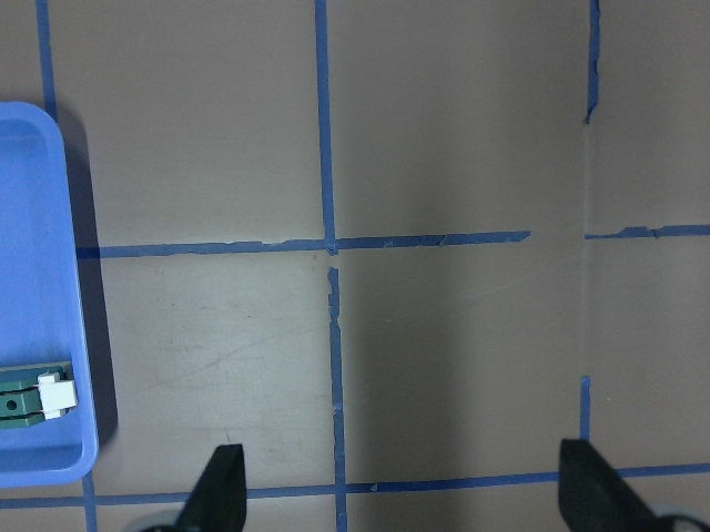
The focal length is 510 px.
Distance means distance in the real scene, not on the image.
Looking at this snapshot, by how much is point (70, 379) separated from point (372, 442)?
284mm

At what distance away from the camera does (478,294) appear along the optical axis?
48.4 centimetres

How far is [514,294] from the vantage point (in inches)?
19.09

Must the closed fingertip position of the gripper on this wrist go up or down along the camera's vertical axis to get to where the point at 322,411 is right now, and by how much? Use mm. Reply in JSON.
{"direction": "down", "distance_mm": 82}

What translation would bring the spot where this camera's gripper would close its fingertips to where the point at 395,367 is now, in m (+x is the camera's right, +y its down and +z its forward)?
(0.022, 0.039, 0.329)

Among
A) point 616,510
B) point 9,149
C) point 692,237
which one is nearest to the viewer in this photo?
point 616,510

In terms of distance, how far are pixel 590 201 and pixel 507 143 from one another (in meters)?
0.096

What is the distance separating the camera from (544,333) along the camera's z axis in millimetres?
490

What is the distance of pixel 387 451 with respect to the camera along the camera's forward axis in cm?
49.9

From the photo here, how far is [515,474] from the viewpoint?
50.6cm

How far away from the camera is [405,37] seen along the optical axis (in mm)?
455

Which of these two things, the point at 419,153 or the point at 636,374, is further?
the point at 636,374

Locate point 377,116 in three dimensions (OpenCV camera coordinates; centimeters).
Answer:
(1.6, -13.4, 46.2)

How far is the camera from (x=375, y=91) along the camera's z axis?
459 mm

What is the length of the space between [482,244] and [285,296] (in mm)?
189

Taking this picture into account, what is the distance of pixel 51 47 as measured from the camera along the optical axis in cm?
44.6

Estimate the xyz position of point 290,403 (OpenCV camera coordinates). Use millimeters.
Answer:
(-67, 133, 490)

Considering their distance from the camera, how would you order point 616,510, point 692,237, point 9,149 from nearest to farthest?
point 616,510
point 9,149
point 692,237

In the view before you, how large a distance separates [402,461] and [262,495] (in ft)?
0.460

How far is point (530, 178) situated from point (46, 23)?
451mm

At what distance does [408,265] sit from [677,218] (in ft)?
0.843

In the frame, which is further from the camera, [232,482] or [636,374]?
[636,374]

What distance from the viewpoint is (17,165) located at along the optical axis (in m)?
0.455

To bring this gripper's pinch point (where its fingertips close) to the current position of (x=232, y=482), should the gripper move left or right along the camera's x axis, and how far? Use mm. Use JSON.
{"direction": "left", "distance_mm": 45}

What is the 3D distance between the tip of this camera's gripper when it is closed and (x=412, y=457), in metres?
0.365

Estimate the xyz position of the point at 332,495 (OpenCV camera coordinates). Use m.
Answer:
(-0.027, 0.226, 0.502)
